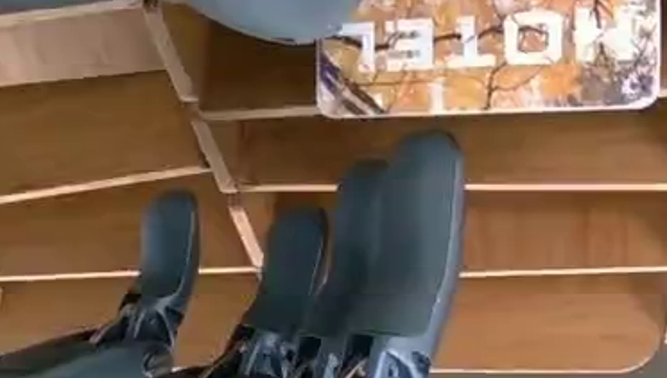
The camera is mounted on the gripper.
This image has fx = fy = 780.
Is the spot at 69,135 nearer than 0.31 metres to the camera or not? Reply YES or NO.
YES
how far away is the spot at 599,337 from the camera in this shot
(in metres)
It's roughly 0.190 metres from the lens.
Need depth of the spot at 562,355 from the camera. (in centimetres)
I'd estimate 19.2 centimetres.
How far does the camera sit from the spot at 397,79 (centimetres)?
It's roughly 12.8 centimetres from the lens.
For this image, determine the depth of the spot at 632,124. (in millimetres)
It's about 158 millimetres away.
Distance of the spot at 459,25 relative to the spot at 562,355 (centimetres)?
That's roughly 10.2 centimetres.
